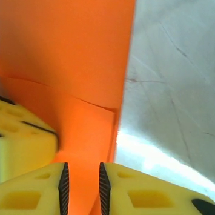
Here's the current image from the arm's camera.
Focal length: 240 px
Prompt: The paper near x=71, y=18 closer than 0.04 m to the fingertips?
Response: no

